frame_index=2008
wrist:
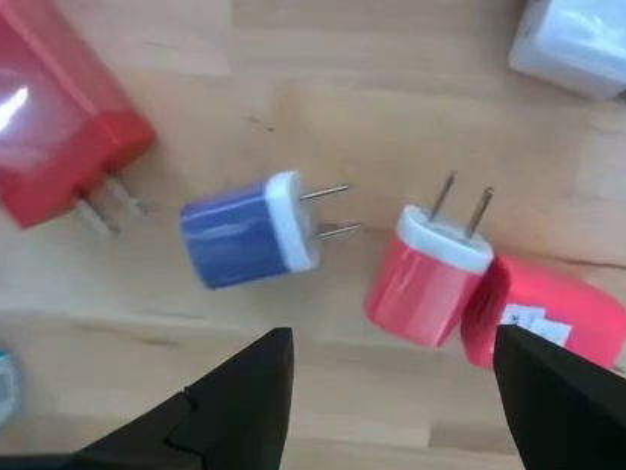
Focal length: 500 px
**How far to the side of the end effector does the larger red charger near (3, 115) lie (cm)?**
10.9 centimeters to the left, approximately.

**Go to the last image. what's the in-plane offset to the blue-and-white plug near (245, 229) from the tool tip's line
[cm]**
The move is 4.3 centimeters to the left and 1.6 centimeters up.

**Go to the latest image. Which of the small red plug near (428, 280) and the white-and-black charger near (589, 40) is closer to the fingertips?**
I'd say the small red plug.

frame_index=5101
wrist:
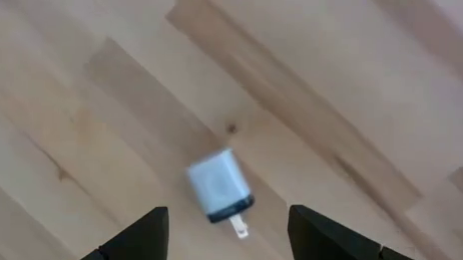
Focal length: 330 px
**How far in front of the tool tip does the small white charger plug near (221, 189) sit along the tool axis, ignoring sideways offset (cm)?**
Looks like 6.7 centimeters.

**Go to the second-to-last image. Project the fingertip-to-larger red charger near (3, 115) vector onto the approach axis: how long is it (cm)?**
Roughly 4.6 centimeters ahead of the tips.

